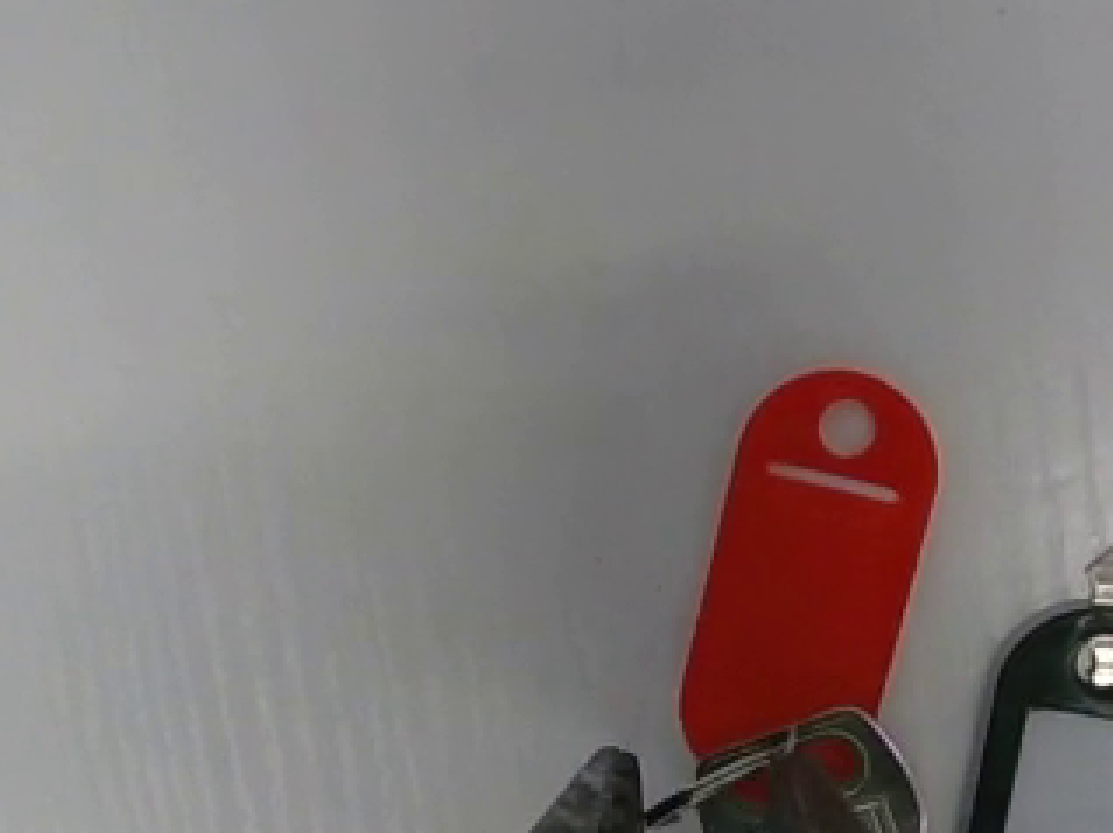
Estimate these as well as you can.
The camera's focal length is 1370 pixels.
the red-tagged key length estimate:
0.04 meters
the red-tagged key span across:
0.02 meters
